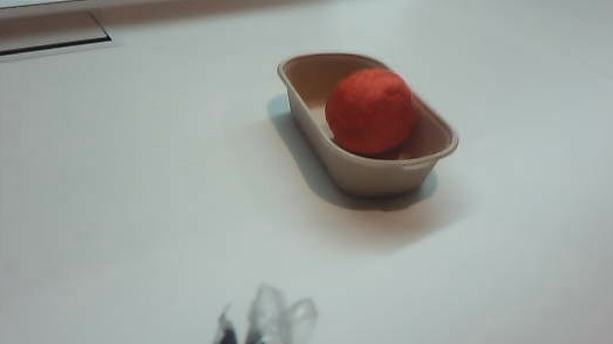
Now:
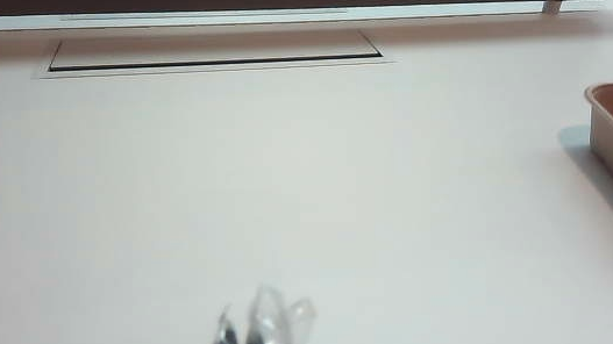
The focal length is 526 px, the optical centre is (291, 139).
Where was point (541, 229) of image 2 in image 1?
[238, 200]
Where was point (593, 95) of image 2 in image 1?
[284, 70]
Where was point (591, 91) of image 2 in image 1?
[283, 66]
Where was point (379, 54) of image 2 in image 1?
[109, 37]
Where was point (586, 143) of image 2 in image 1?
[288, 110]
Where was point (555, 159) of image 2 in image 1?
[261, 130]
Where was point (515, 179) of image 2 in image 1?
[223, 155]
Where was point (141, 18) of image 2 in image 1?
out of view
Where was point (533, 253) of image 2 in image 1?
[227, 225]
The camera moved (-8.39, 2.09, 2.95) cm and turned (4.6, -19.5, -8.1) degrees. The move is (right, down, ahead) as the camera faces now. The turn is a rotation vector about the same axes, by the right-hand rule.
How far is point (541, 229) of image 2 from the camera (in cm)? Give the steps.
Same point in image 1: (238, 200)
Lens distortion: small
With the camera's turn undone = (238, 200) rotated by (-4.6, 19.5, 8.1) degrees = (408, 250)
Shift in x = 408 - 541 = -133 px
Pixels from centre = 408 - 291 = 117 px
Depth = (focal length · move right - pixels from centre · move ahead) / shift = (526 · (-8.39) - 117 · 2.95) / (-133) = (-4413.14 - 345.15) / (-133) = -4758.29 / (-133) = 35.8 cm
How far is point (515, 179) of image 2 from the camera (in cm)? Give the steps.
Same point in image 1: (223, 155)
Lens distortion: small
With the camera's turn undone = (223, 155) rotated by (-4.6, 19.5, 8.1) degrees = (399, 201)
Shift in x = 399 - 515 = -116 px
Pixels from centre = 399 - 291 = 108 px
Depth = (focal length · move right - pixels from centre · move ahead) / shift = (526 · (-8.39) - 108 · 2.95) / (-116) = (-4413.14 - 318.6) / (-116) = -4731.74 / (-116) = 40.8 cm
